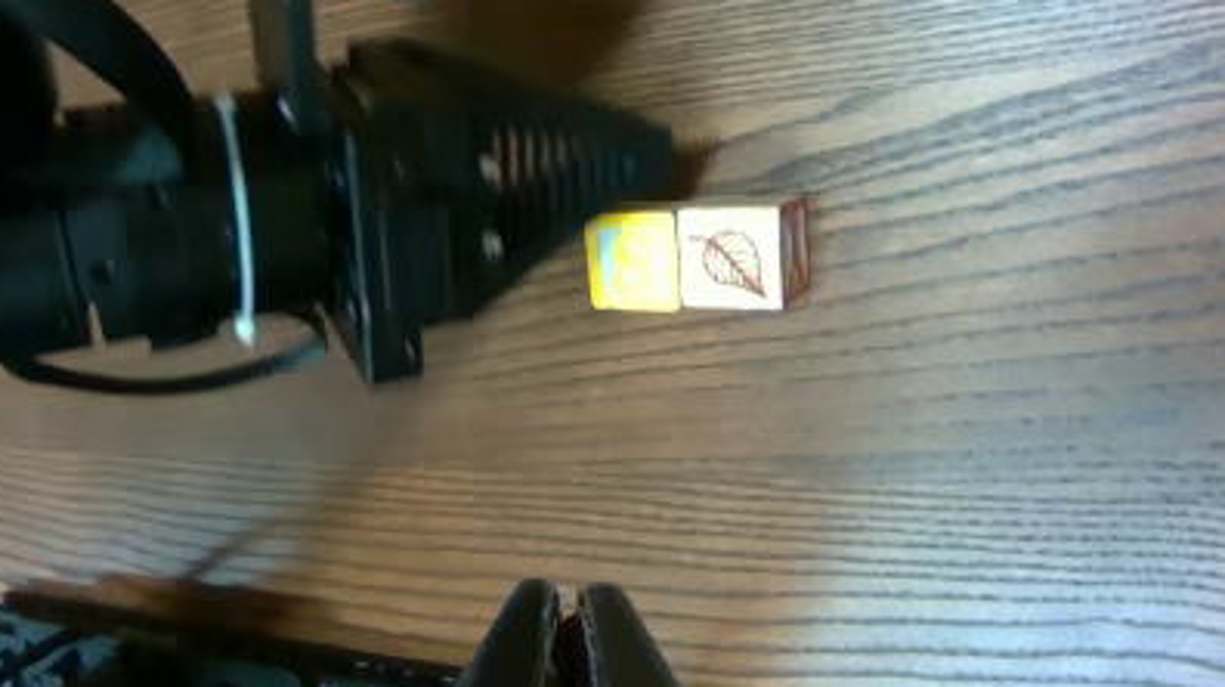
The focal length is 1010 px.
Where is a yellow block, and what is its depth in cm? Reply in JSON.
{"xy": [629, 239], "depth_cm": 30.2}
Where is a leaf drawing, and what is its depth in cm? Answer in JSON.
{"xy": [734, 267], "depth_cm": 28.8}
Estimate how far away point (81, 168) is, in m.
0.217
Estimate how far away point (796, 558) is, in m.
0.327
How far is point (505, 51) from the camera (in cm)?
34.7
